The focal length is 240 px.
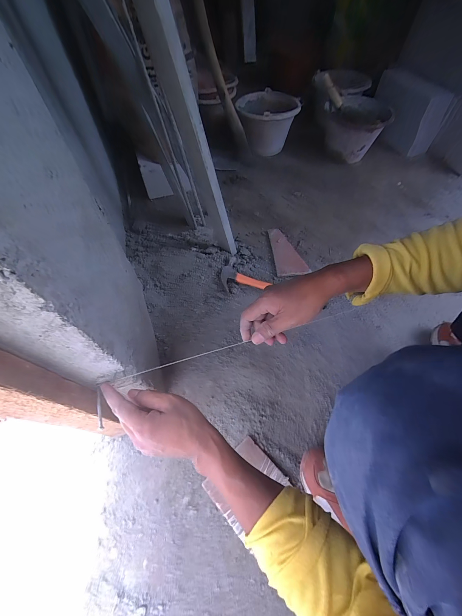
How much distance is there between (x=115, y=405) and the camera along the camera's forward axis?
12.74 inches

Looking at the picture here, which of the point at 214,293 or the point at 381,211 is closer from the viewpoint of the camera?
the point at 214,293

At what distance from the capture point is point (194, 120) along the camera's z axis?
423 millimetres

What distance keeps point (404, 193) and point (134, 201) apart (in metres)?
1.006

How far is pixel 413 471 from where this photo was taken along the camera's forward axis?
116 millimetres

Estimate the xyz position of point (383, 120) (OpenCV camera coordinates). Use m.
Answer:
(0.552, -0.677, 0.883)

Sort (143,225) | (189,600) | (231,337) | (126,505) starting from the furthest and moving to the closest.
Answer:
(143,225) → (231,337) → (126,505) → (189,600)

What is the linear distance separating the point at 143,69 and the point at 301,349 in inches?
25.56

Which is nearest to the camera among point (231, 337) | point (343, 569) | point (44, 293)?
point (44, 293)

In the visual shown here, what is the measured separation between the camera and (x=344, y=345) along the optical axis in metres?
0.601

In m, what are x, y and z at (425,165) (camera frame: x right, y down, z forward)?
(0.803, -0.586, 1.008)

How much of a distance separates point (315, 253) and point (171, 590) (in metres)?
0.809

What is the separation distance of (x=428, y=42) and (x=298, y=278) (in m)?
1.138

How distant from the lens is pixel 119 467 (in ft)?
1.575

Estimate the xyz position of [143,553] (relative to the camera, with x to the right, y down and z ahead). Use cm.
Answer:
(-15.0, 42.0, 41.9)

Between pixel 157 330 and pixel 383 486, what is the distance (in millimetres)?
554

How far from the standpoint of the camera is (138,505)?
45.1cm

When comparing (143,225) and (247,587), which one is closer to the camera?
(247,587)

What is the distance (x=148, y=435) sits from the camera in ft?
0.998

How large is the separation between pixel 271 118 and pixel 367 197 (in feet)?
1.479

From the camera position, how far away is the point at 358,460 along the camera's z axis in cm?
14.3

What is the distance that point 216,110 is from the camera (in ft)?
3.265

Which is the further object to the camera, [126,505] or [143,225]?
[143,225]
